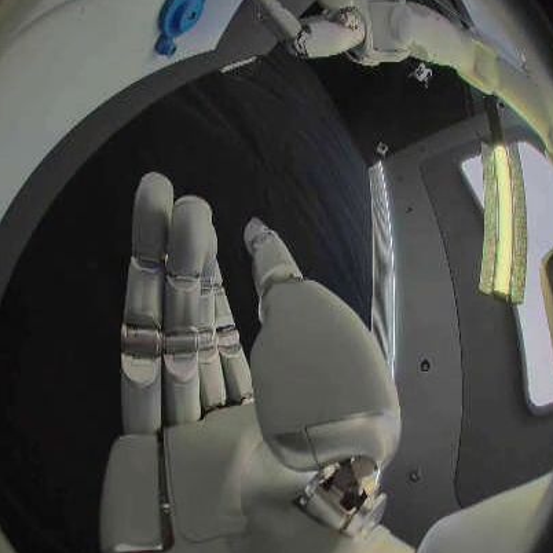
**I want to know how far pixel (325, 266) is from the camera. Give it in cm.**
About 120.3 cm

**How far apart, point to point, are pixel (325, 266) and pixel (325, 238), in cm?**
About 16.1 cm

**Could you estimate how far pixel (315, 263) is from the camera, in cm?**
About 111.2 cm

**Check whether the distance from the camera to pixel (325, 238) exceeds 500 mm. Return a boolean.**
True

